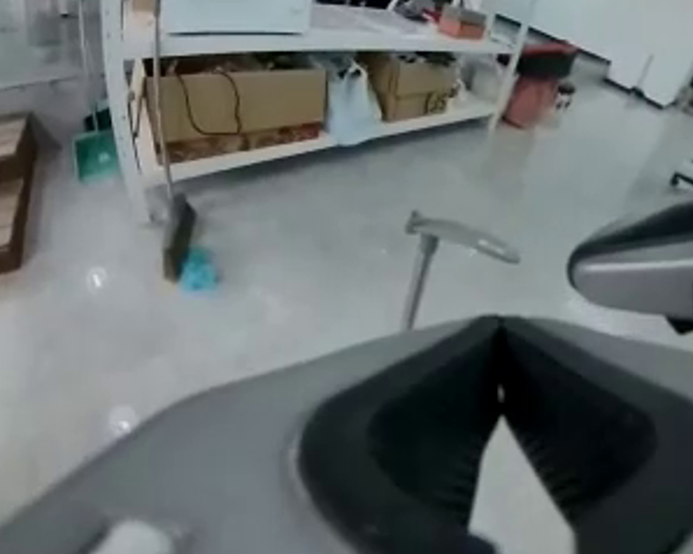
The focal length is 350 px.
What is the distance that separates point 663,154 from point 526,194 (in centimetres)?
151.0

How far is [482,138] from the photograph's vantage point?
4.696 feet

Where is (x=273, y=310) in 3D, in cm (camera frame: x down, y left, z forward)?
(7.5, 15.9, 83.6)

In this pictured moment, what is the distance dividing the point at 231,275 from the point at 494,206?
0.844 meters

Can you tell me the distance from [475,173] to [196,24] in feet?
3.443

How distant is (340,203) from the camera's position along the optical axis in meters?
1.065

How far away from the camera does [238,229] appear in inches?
37.88

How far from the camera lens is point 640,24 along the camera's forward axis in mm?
2581

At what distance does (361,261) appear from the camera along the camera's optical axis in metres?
0.945

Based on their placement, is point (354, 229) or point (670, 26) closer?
point (354, 229)

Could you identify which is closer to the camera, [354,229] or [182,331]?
[182,331]

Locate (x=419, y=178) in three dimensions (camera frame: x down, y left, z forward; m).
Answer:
(-0.339, -0.246, 1.193)

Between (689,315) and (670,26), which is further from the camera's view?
(670,26)

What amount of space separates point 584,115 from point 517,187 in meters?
1.393

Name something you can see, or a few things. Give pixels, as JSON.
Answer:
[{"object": "handle", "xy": [452, 233]}]

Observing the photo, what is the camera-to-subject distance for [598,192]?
1256 mm

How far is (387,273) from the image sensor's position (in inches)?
36.53

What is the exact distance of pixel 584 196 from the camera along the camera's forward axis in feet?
4.017
